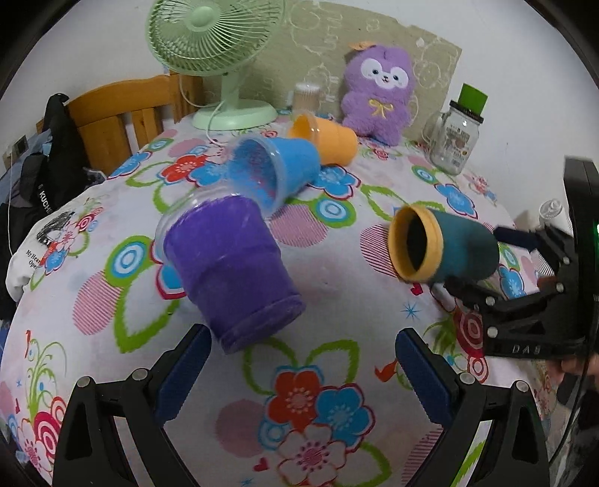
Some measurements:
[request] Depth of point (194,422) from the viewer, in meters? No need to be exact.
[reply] 0.10 meters
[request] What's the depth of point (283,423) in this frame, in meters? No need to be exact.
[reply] 0.11 meters
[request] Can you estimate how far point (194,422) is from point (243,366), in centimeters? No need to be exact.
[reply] 5 centimeters
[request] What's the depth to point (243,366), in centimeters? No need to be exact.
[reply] 13 centimeters
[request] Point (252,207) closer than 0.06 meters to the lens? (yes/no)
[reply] No
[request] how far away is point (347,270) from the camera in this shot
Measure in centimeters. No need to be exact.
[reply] 19 centimeters
